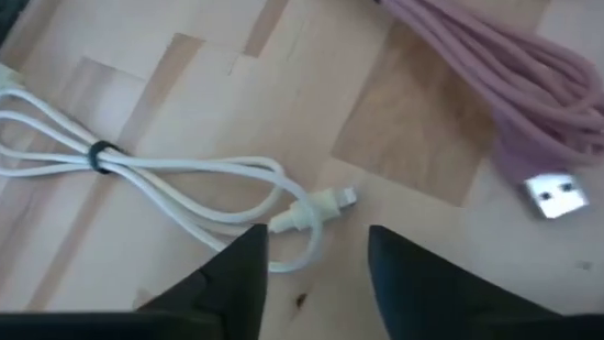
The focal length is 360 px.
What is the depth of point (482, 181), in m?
0.111
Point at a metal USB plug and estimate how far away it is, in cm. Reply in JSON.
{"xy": [556, 194], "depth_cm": 10.3}
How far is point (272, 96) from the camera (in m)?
0.138
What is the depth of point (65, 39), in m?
0.175
